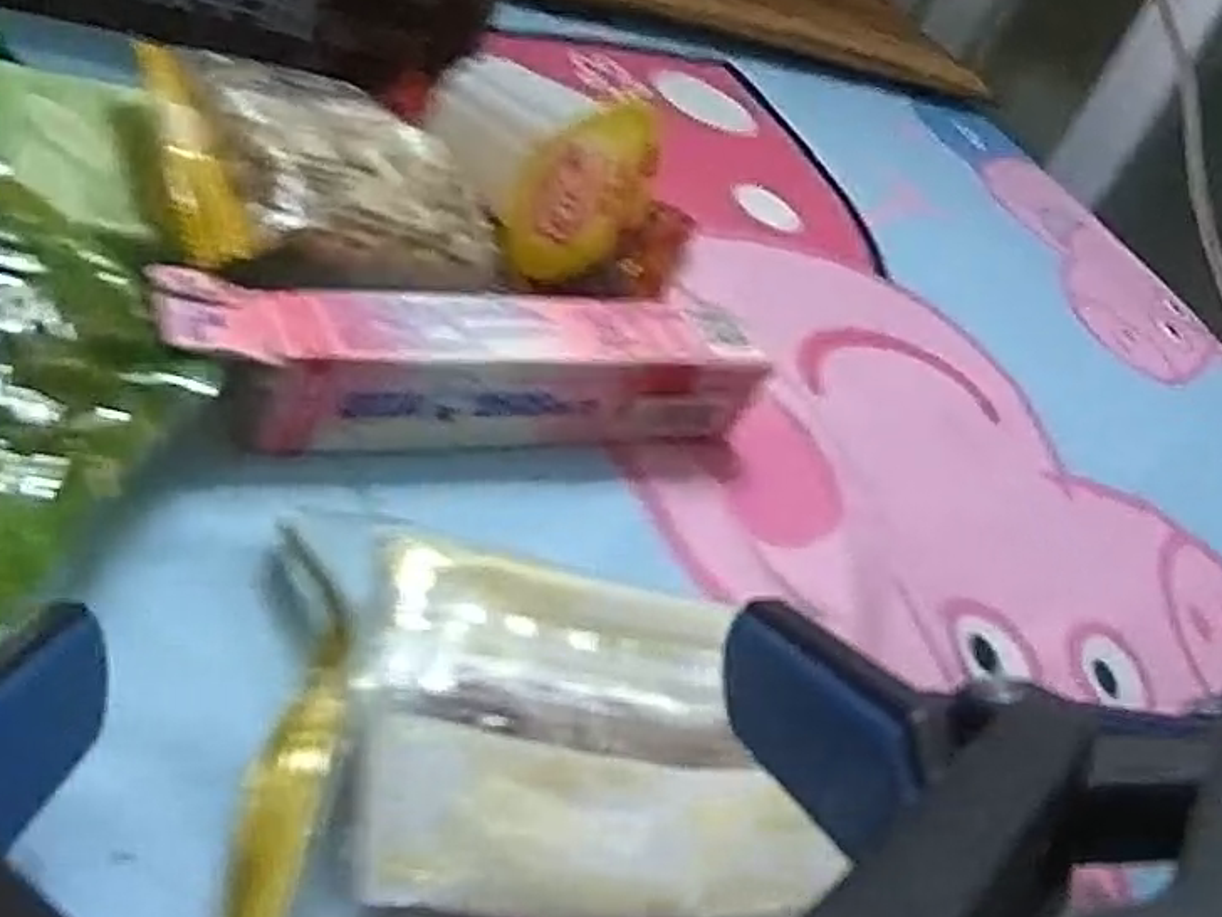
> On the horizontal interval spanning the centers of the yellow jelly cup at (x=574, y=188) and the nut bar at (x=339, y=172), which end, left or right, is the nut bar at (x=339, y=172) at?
Left
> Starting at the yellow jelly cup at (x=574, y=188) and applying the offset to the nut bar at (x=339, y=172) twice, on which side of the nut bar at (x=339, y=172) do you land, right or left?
Left
